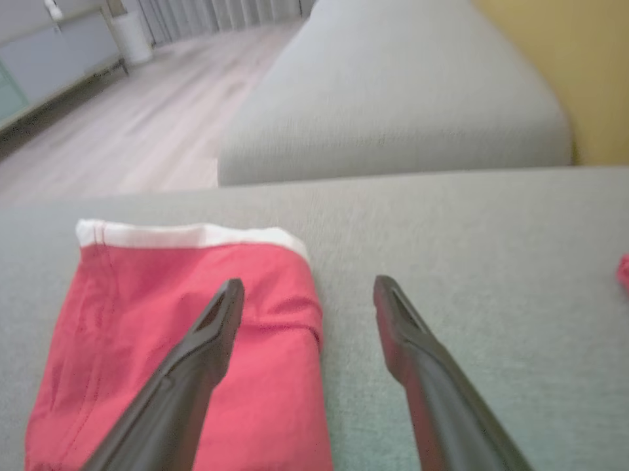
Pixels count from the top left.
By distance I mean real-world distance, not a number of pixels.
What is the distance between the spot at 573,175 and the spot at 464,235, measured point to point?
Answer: 13.6 centimeters
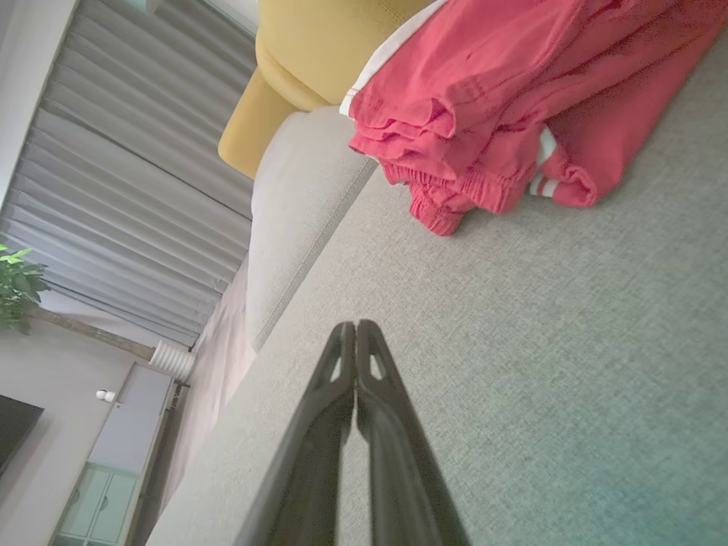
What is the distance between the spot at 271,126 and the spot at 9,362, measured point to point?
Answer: 262.4 centimeters
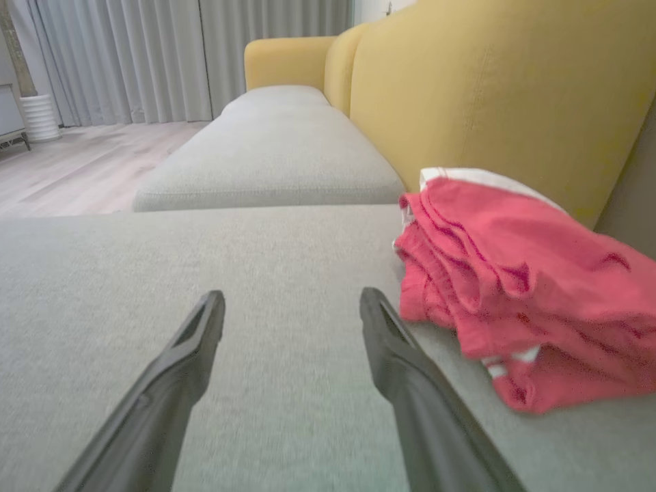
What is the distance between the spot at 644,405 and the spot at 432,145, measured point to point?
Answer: 52.8 centimeters
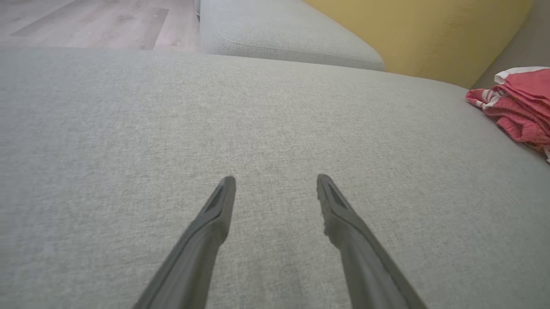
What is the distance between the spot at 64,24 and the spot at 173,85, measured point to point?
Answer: 174.3 centimeters
